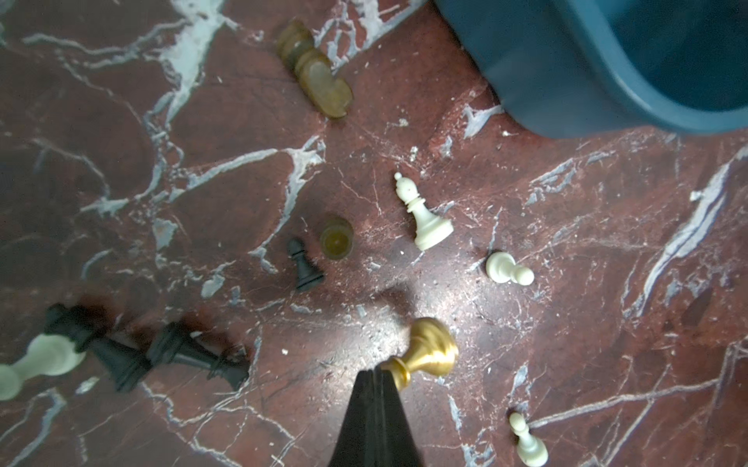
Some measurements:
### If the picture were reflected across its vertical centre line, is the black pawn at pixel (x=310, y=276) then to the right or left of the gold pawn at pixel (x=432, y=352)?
right

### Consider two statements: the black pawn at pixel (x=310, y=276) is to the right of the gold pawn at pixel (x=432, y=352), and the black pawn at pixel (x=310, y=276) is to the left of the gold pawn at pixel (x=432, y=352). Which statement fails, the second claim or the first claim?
the first claim

